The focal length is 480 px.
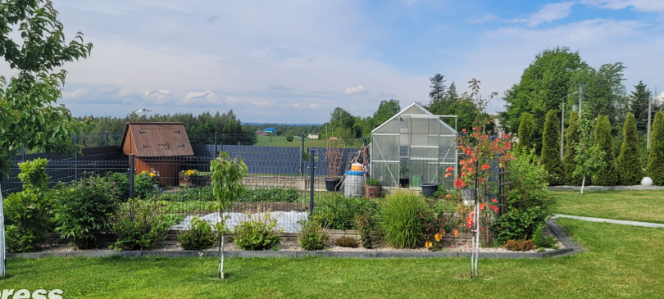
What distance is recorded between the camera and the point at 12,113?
19.9 ft

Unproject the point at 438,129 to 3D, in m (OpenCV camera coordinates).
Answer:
(3.74, -0.72, 16.63)

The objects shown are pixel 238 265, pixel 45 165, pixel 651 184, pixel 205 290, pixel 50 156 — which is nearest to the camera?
pixel 205 290

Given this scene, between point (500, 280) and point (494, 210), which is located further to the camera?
point (494, 210)

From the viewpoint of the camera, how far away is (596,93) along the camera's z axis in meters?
46.3

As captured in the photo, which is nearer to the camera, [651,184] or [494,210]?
[494,210]

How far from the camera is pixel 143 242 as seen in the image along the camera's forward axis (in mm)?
7851

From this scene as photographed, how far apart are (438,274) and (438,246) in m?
1.53

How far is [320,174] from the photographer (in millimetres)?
21788

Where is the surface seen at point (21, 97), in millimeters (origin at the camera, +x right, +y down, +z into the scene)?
(-4029, -674, 6492)

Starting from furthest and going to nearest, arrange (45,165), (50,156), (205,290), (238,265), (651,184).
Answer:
1. (651,184)
2. (50,156)
3. (45,165)
4. (238,265)
5. (205,290)

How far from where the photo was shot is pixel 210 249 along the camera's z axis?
796cm

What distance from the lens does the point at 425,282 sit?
6.14m

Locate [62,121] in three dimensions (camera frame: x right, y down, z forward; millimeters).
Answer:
(-3596, -375, 6652)

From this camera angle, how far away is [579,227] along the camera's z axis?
930cm

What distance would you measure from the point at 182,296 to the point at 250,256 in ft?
6.57

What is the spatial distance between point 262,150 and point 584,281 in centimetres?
1562

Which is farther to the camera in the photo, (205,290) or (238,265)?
(238,265)

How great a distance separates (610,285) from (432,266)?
89.7 inches

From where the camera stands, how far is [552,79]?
138 ft

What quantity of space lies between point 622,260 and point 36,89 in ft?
28.5

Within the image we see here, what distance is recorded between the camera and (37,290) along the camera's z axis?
19.7ft

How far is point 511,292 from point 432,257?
6.12 ft
